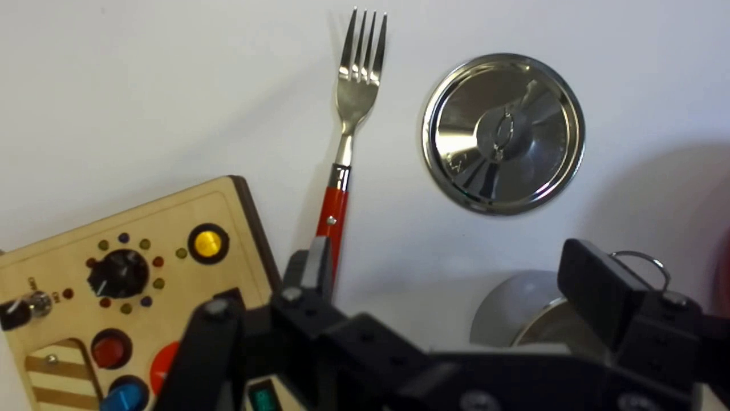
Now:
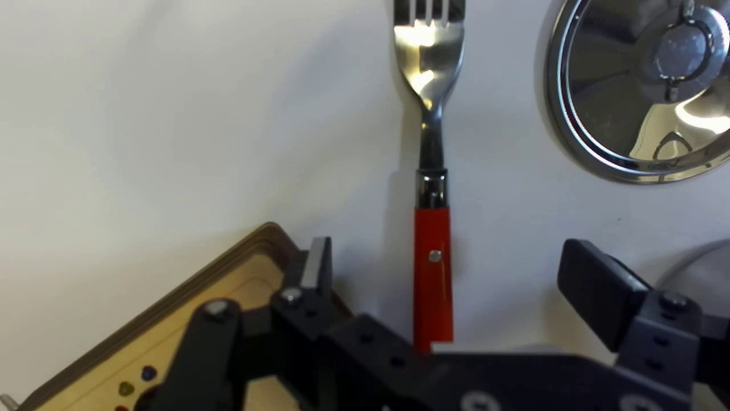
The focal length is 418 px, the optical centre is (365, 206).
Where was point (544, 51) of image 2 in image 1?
[426, 113]
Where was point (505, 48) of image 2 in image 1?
[403, 105]
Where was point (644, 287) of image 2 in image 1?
on the gripper
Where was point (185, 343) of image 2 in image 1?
on the gripper
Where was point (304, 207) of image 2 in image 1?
[256, 170]
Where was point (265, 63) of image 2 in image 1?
[261, 77]
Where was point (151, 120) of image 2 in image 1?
[181, 91]
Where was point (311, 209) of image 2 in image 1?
[260, 173]
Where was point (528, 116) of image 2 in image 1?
[411, 149]
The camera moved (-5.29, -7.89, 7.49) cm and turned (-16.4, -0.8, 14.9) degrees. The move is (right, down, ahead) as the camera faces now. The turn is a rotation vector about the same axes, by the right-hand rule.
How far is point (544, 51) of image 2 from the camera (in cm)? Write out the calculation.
Same point in image 1: (426, 113)
Lens distortion: small
Corrected for the turn = (426, 113) rotated by (16.4, 0.8, -14.9) degrees = (394, -40)
Disparity in x = 394 - 544 = -150 px
Pixels from centre = 394 - 365 = 29 px
Depth = (focal length * move right - pixels from centre * move ahead) / disparity = (418 * (-5.29) - 29 * 7.49) / (-150) = (-2211.22 - 217.21) / (-150) = -2428.43 / (-150) = 16.2 cm
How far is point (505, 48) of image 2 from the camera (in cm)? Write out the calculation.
Same point in image 1: (403, 105)
Lens distortion: small
Corrected for the turn = (403, 105) rotated by (16.4, 0.8, -14.9) degrees = (366, -42)
Disparity in x = 366 - 505 = -139 px
Pixels from centre = 366 - 365 = 1 px
Depth = (focal length * move right - pixels from centre * move ahead) / disparity = (418 * (-5.29) - 1 * 7.49) / (-139) = (-2211.22 - 7.49) / (-139) = -2218.71 / (-139) = 16.0 cm
